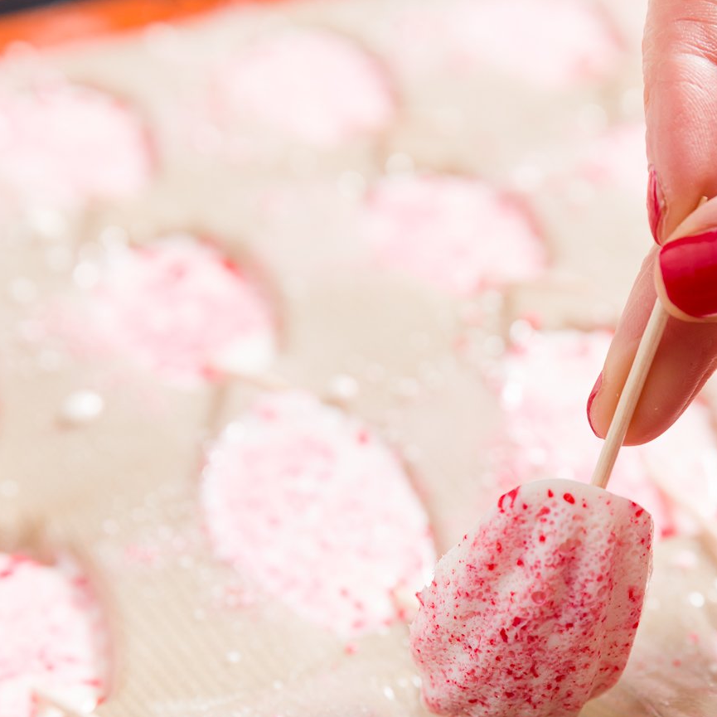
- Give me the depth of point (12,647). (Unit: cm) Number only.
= 28.5
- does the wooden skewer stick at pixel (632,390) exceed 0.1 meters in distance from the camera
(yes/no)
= Yes.
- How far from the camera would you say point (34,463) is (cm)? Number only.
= 31.3
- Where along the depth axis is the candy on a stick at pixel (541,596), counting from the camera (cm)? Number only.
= 24.5
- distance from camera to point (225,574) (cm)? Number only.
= 29.6
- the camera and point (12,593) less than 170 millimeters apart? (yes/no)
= No.
